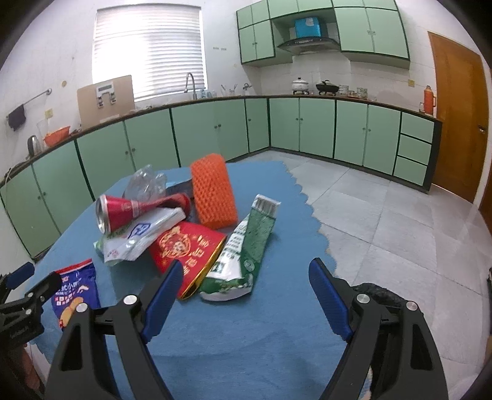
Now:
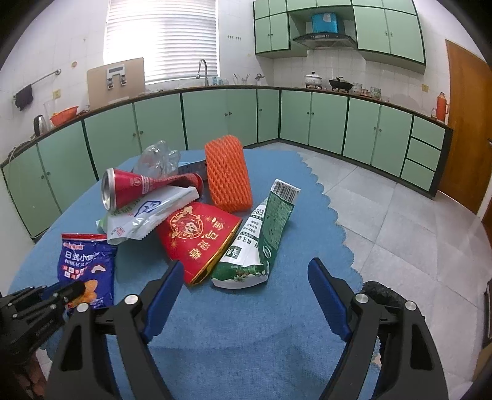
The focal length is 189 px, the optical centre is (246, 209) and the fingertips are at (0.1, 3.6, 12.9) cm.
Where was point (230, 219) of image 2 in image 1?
[215, 236]
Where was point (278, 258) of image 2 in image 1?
[262, 269]
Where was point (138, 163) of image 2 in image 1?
[128, 186]
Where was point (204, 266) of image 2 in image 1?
[192, 281]
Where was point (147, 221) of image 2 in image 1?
[138, 243]
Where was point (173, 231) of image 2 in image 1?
[163, 251]
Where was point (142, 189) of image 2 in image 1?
[132, 213]
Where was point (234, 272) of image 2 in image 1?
[218, 286]
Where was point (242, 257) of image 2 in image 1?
[225, 272]
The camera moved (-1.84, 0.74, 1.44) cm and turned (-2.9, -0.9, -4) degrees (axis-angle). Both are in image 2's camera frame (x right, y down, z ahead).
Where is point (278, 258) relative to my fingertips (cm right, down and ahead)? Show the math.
Same point in image 1: (262, 269)
Lens distortion: too large to triangulate
Depth by eye ≈ 20.0 cm
Right of the camera ≈ 3.5 cm
Down from the camera ≈ 5.3 cm
From the fingertips = (right, down, depth) − fingertips = (3.5, 5.3, 20.0) − (0.1, 3.6, 12.9) = (3.4, 1.7, 7.1) cm
Between the fingers? no
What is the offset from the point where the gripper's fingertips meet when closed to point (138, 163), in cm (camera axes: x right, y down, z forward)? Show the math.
Same point in image 1: (128, 186)
Lens distortion: too large to triangulate
Depth by eye ≈ 23.7 cm
Right of the camera ≈ -15.7 cm
Down from the camera ≈ -6.8 cm
From the fingertips = (right, down, depth) − fingertips = (-15.7, -6.8, 23.7) − (0.1, 3.6, 12.9) = (-15.8, -10.4, 10.8) cm
Between the fingers? no
